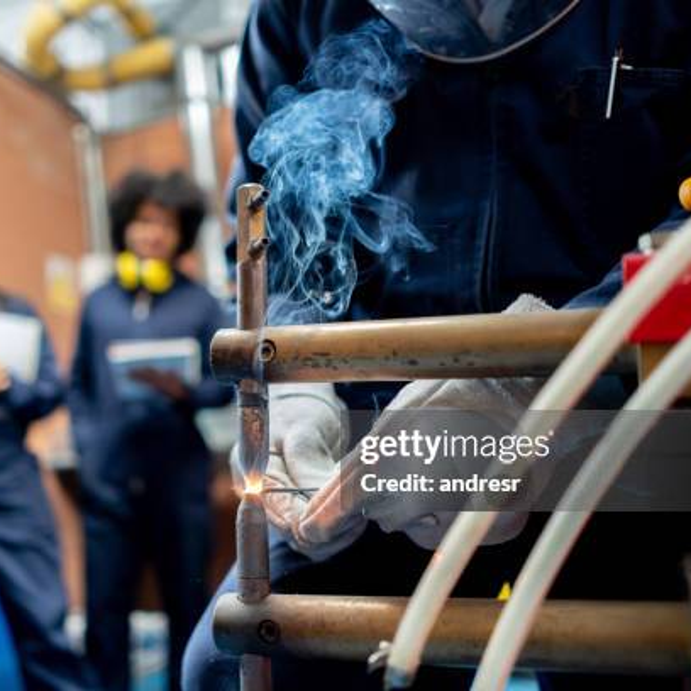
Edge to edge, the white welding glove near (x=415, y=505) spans 0.132 m.
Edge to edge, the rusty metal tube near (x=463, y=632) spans 0.047 m.
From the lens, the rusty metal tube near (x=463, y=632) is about 1.109 m away.
